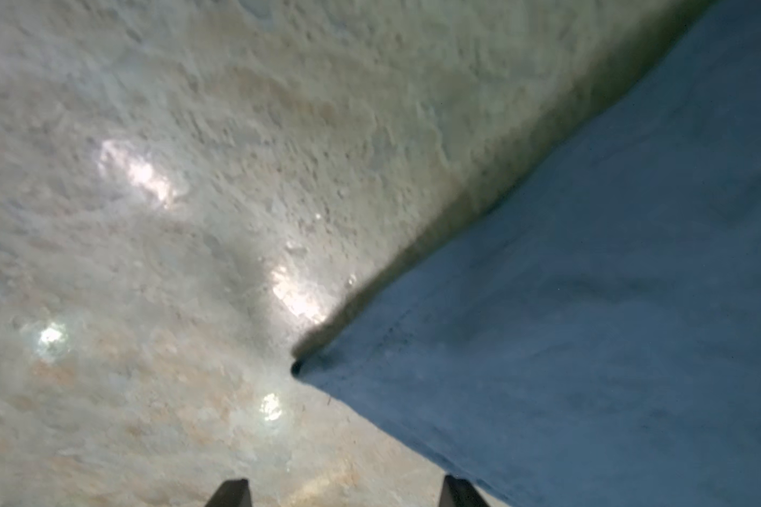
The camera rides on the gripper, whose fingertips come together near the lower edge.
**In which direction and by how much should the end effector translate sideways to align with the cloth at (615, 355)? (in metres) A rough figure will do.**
Close to 0.09 m to the right.

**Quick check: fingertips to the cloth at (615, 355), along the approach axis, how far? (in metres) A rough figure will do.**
Around 0.04 m forward.

